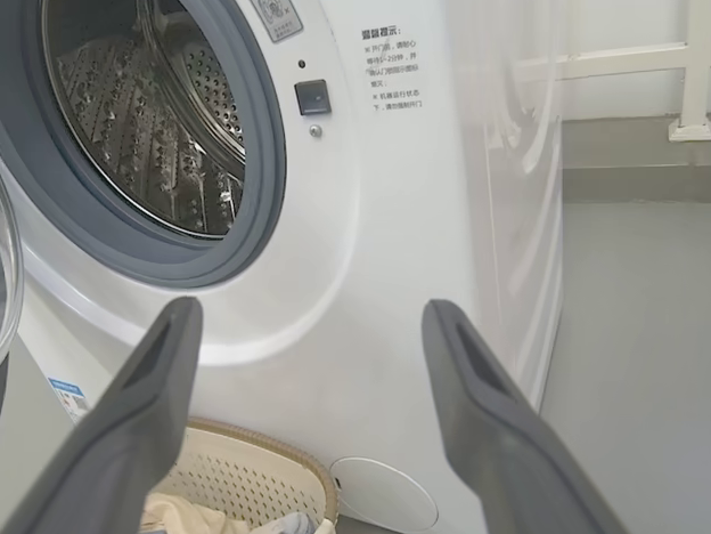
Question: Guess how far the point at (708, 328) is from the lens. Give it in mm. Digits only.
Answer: 774

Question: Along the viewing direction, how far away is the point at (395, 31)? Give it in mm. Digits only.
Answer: 303

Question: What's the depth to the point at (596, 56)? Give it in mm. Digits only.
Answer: 1111

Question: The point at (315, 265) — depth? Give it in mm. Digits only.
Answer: 436

